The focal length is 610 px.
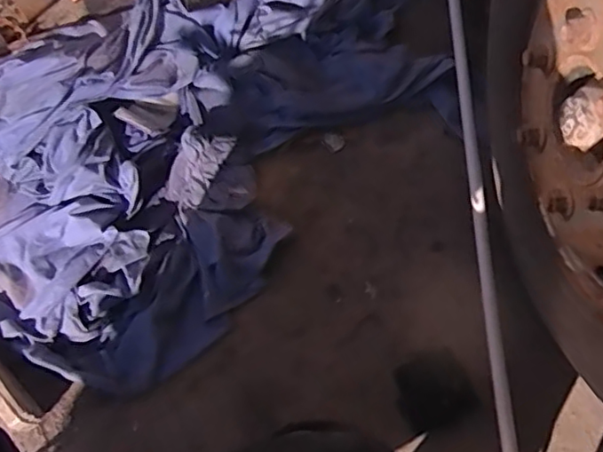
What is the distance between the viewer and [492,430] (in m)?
0.812

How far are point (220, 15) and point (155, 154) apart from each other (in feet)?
0.867

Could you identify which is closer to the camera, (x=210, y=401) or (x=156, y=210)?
(x=210, y=401)

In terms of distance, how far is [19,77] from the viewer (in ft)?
3.306

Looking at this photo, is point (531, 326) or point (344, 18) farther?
point (344, 18)

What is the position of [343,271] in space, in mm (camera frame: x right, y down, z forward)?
(65, 70, 949)

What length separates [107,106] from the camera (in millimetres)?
986

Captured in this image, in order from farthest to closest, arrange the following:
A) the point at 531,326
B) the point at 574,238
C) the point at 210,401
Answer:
the point at 531,326 → the point at 210,401 → the point at 574,238

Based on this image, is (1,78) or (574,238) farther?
(1,78)

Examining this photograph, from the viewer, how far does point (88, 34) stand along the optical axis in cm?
106.9

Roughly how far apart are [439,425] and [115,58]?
753mm

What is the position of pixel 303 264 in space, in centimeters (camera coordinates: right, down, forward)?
(0.3, 6.0, 95.8)

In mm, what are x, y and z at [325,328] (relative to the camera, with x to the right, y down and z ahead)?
(36, 154, 921)

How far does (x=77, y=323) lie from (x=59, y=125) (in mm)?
315

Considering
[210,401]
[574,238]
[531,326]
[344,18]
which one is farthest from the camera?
[344,18]

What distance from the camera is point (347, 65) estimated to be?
3.423 ft

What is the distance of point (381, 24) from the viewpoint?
1.092 m

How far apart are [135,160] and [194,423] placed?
0.401 meters

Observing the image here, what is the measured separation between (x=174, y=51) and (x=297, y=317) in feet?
1.590

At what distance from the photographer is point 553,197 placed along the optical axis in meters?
0.676

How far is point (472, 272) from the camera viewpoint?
93.0cm

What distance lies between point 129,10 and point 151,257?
474mm

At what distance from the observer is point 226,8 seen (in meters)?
1.019
